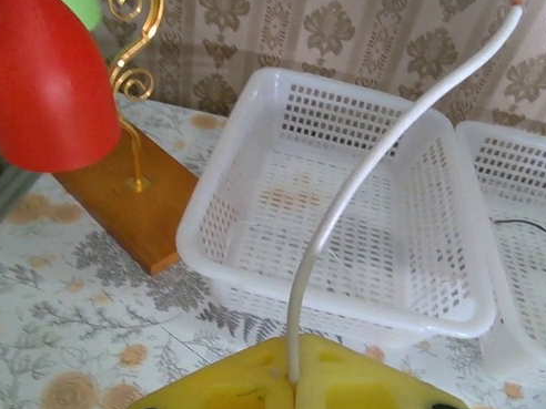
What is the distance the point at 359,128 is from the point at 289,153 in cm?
10.3

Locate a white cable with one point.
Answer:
[373,161]

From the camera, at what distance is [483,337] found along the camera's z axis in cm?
41.4

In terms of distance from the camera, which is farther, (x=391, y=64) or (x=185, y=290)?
(x=391, y=64)

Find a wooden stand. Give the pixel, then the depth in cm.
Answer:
(140, 211), 46.9 cm

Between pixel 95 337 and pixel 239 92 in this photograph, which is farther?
pixel 239 92

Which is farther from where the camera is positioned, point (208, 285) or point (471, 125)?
point (471, 125)

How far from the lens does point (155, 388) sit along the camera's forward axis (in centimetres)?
35.9

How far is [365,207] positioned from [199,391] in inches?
19.72

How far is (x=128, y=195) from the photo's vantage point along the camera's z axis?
48.2 cm

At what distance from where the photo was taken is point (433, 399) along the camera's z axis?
2.55 inches

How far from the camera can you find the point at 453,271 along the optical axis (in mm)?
399

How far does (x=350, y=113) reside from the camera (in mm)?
581

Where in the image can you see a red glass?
(34,67)

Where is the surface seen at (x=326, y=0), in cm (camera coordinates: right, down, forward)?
(6.8, -25.8, 54.0)

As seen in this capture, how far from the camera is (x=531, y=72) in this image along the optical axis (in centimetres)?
56.2

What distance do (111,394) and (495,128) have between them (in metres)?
0.536

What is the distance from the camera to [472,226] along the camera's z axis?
1.339 ft

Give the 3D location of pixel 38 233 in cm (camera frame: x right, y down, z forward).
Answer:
(-24.1, 3.0, 45.0)

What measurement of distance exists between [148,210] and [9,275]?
14.1cm
